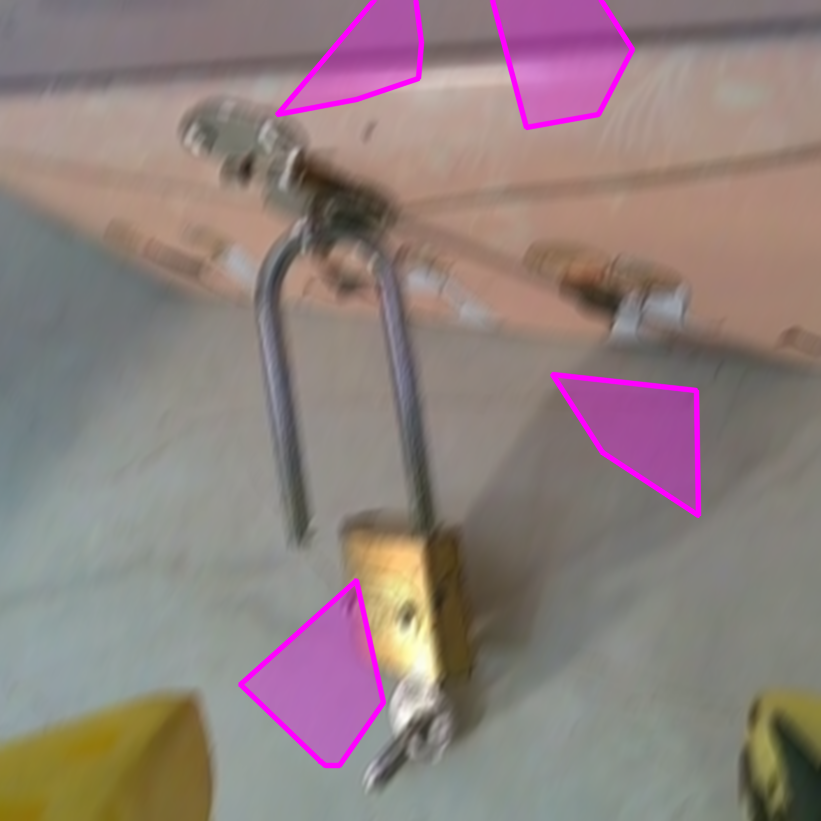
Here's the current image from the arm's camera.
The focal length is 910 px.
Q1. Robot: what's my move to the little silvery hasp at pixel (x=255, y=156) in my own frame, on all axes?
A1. Left 3.3 cm, up 4.5 cm, forward 7.2 cm.

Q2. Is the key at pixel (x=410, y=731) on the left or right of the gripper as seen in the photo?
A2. Left.

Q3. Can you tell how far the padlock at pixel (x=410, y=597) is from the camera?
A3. Approx. 15.4 cm.

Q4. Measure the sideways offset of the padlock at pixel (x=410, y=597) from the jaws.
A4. Left 1.0 cm.

